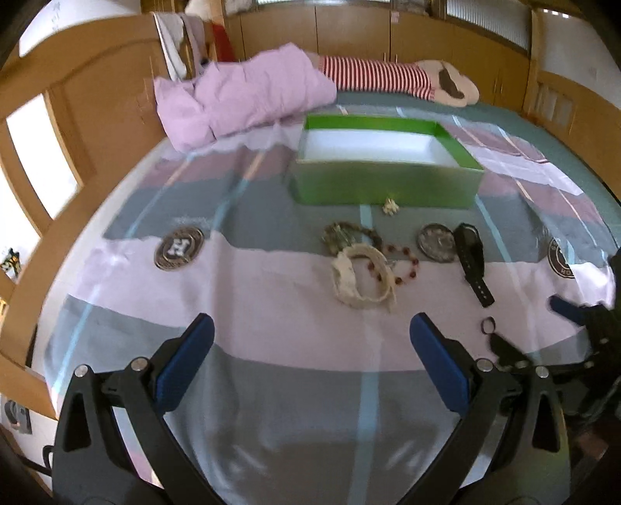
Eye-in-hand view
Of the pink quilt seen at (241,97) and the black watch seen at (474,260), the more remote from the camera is the pink quilt.
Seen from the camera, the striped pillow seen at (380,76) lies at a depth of eight hundred nineteen millimetres.
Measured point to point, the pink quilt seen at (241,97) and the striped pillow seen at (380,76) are six hundred seventy-one millimetres apart.
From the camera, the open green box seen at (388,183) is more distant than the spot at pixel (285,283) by forty-nine millimetres.
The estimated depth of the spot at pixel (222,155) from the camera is four hundred seventy-two millimetres.
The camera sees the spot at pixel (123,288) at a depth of two hundred fifty millimetres.
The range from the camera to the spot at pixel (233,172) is three hundred ninety-two millimetres.
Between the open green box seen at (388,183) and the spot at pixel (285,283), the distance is one hundred eighty-seven millimetres.
